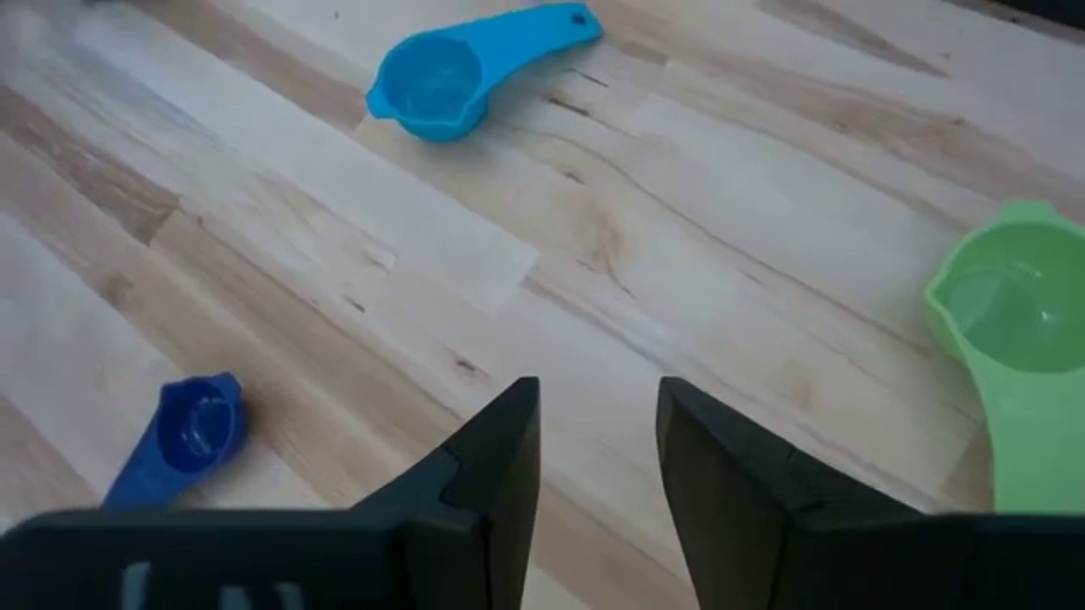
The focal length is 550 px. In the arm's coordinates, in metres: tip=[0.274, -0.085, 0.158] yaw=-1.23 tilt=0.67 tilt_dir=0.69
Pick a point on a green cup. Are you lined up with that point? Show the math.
Green cup: pixel (1004, 295)
Spot straight below the gripper: (667, 437)
Error right in the image ≈ 0.148 m
Error up in the image ≈ 0.059 m
Image right, in the arm's axes = (cos(yaw), sin(yaw)) = (cos(-1.23), sin(-1.23)) = (0.334, -0.942)
Image up, in the arm's axes = (-sin(yaw), cos(yaw)) = (0.942, 0.334)
Move = error right × image right + error up × image up = 0.148 × (0.334, -0.942) + 0.059 × (0.942, 0.334) = (0.105, -0.120) m
New position = tip + move = (0.274, -0.085) + (0.105, -0.120) = (0.379, -0.205) m
Length of the move = √(0.105² + (-0.120)²) = 0.159 m
Lined up (within 0.02 m)? 0.159 ≥ 0.02, so no
